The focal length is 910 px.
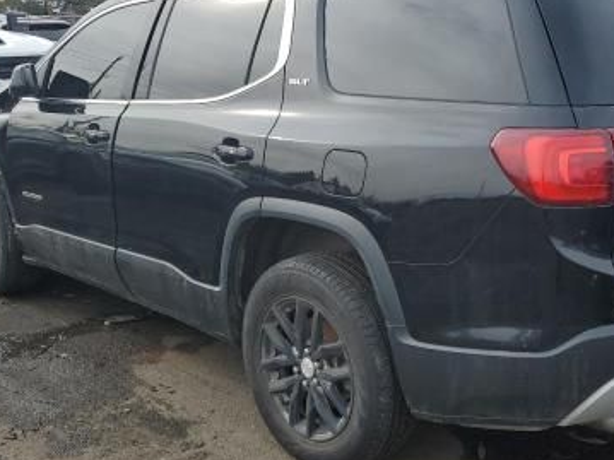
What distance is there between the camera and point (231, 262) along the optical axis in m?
3.66

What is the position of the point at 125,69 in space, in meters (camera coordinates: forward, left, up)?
(4.38, 0.85, 0.75)

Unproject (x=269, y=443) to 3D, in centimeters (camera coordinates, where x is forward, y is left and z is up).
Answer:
(374, 15, -88)

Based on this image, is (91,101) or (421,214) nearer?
(421,214)

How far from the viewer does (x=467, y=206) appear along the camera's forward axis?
109 inches

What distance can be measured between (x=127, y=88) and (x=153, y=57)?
0.71ft

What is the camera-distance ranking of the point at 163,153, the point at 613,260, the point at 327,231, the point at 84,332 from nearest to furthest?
the point at 613,260
the point at 327,231
the point at 163,153
the point at 84,332

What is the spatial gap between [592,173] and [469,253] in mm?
441

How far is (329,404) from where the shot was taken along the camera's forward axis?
11.1ft

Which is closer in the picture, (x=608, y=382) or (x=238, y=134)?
(x=608, y=382)

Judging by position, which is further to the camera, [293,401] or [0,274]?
[0,274]

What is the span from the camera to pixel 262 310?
3544 mm

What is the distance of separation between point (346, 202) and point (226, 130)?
2.48 feet

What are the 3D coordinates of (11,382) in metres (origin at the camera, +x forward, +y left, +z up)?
(4.47, 1.42, -0.74)

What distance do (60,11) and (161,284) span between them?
52270 millimetres

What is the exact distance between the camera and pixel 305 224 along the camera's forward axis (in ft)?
11.1

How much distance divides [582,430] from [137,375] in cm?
213

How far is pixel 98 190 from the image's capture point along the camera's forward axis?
4.43m

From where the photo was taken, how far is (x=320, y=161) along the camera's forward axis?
10.5 feet

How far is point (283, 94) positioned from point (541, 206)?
121 centimetres

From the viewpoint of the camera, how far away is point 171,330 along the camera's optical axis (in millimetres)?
5118

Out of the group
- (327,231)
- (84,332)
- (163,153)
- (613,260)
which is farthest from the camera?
(84,332)

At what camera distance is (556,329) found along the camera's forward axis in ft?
8.81
